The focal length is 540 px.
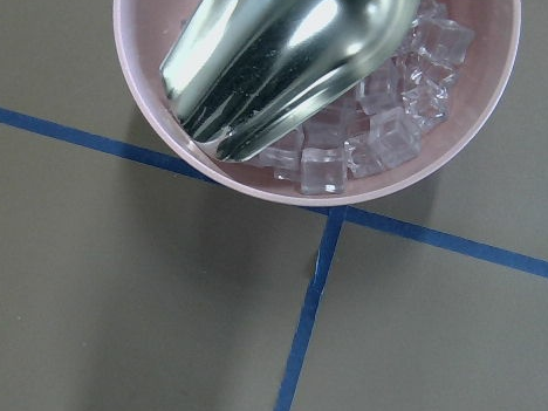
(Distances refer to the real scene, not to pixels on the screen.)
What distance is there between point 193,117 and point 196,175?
0.221 feet

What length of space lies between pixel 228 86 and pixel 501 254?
20.4 cm

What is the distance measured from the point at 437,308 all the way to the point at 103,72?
0.269 m

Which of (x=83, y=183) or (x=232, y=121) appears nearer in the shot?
(x=232, y=121)

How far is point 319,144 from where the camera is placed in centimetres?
31.0

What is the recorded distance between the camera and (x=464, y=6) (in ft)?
1.018

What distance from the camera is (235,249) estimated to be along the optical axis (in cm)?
35.0

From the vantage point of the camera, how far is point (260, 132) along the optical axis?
11.39 inches

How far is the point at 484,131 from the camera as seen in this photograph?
361 millimetres

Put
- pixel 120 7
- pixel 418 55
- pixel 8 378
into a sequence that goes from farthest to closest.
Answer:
pixel 8 378 > pixel 418 55 > pixel 120 7

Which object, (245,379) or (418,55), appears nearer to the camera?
(418,55)

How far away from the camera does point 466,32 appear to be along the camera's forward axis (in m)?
0.306

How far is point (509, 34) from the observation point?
0.896ft

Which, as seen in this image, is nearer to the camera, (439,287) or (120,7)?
(120,7)

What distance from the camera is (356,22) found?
283mm

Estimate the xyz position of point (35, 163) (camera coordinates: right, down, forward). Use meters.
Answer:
(-0.159, -0.028, 0.357)

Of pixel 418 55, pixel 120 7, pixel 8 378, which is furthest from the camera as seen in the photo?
pixel 8 378

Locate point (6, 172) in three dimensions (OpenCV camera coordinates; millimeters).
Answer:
(-178, -22, 356)

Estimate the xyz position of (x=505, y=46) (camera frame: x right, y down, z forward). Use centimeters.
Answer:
(11.4, -7.9, 27.5)

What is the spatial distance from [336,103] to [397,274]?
119 millimetres

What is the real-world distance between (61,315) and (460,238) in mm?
263

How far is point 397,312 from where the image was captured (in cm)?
34.6

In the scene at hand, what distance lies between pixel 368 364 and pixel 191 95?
0.197 m
